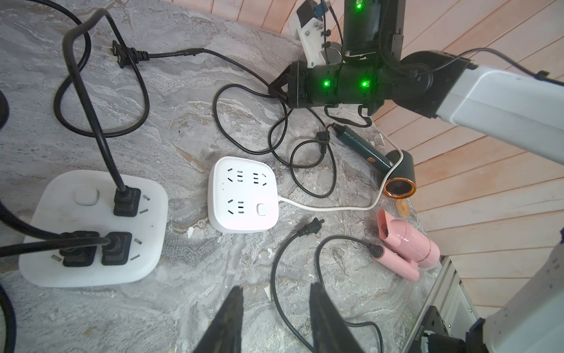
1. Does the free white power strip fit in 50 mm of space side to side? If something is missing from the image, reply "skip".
no
